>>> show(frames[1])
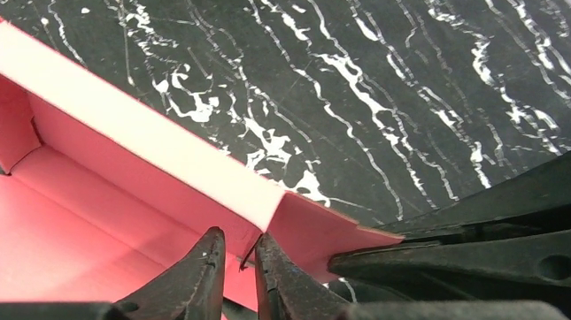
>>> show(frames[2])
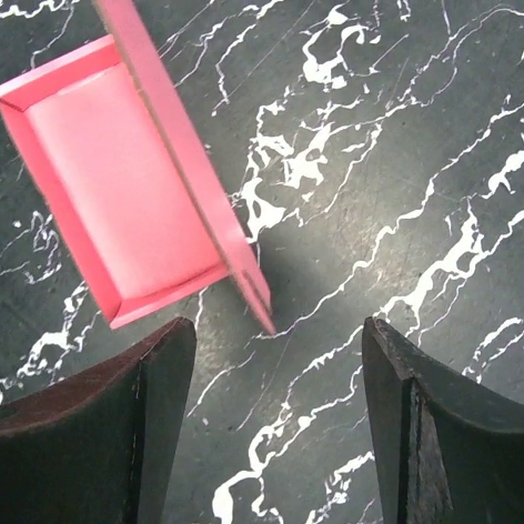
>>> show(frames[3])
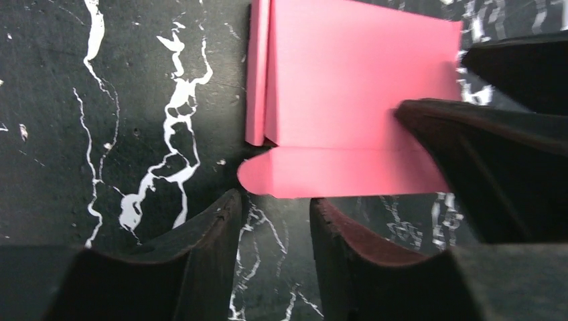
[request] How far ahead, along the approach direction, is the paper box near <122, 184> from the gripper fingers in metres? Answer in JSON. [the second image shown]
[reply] {"value_m": 0.120}
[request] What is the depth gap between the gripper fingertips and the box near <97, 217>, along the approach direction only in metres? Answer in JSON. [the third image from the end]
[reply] {"value_m": 0.033}
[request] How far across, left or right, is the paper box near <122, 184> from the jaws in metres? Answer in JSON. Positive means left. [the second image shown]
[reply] {"left_m": 0.086}
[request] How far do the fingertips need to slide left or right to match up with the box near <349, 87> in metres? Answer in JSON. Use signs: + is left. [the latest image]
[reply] {"left_m": -0.038}
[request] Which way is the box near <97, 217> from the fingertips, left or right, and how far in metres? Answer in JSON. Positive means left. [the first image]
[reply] {"left_m": 0.072}
